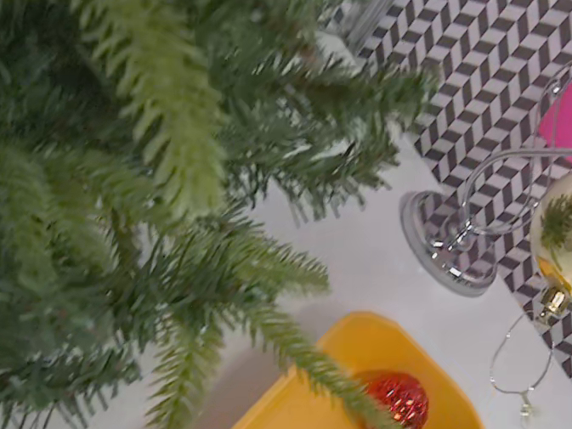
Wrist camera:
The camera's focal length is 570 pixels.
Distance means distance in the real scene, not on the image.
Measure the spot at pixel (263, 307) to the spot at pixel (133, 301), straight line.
5.1 cm

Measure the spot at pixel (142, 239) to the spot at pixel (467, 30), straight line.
68.2 cm

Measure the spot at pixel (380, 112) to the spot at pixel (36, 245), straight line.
11.4 cm

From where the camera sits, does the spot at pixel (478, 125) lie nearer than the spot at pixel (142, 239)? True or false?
false

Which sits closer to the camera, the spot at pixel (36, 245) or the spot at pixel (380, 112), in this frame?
the spot at pixel (36, 245)

